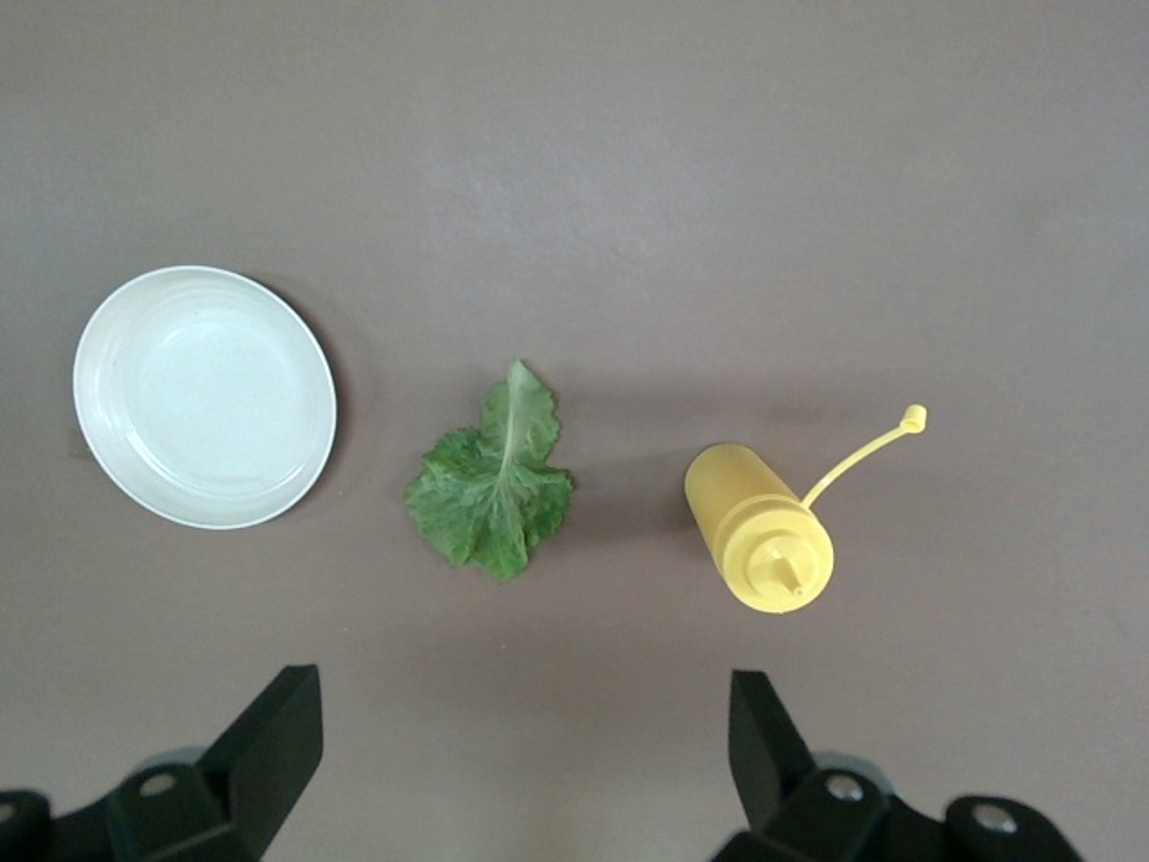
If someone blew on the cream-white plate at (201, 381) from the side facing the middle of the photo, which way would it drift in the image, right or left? Left
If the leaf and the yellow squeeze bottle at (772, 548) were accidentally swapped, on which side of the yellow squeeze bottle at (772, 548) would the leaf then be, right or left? Right
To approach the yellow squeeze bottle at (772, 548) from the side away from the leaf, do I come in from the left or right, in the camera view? Right
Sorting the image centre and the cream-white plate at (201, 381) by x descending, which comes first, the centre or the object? The centre
